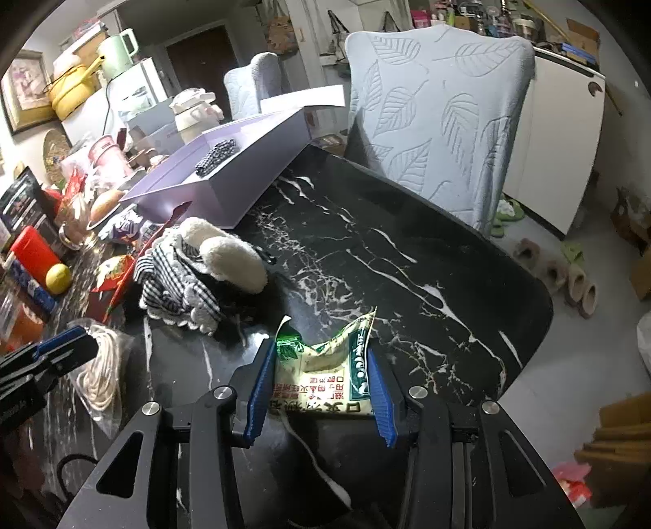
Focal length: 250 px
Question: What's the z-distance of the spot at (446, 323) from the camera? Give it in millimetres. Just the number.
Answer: 129

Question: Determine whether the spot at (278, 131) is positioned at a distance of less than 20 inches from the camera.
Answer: Yes

